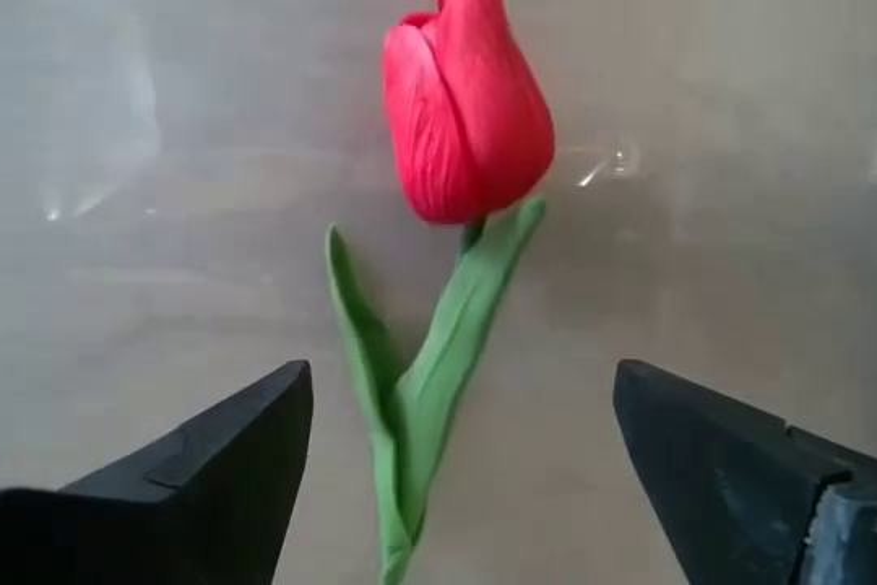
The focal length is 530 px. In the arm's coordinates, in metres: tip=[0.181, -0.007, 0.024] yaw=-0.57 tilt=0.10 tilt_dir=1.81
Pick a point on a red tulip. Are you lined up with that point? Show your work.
Red tulip: pixel (465, 114)
Spot straight below the gripper: (475, 342)
Offset right in the picture ≈ -0.003 m
Offset up in the picture ≈ 0.053 m
Picture right, in the arm's axes = (cos(yaw), sin(yaw)) = (cos(-0.57), sin(-0.57)) = (0.842, -0.540)
Picture up, in the arm's axes = (-sin(yaw), cos(yaw)) = (0.540, 0.842)
Move = offset right × picture right + offset up × picture up = -0.003 × (0.842, -0.540) + 0.053 × (0.540, 0.842) = (0.026, 0.046) m
New position = tip + move = (0.181, -0.007) + (0.026, 0.046) = (0.207, 0.039) m
Length of the move = √(0.026² + 0.046²) = 0.053 m
Lined up (within 0.02 m)? 0.053 ≥ 0.02, so no
